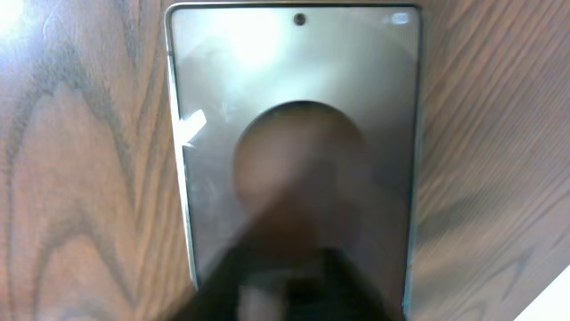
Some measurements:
Prompt: Is the phone at (268,58) right of the gripper or left of it?
Response: left

Prompt: How far does the camera sit from the phone at (268,58)? Give it in m. Round it. Just the number.
Response: 0.17

Prompt: how much up/down does the arm need to go, in the tool frame, to face the phone at (268,58) straight on
Give it in m. Round it.
Response: up by 0.05

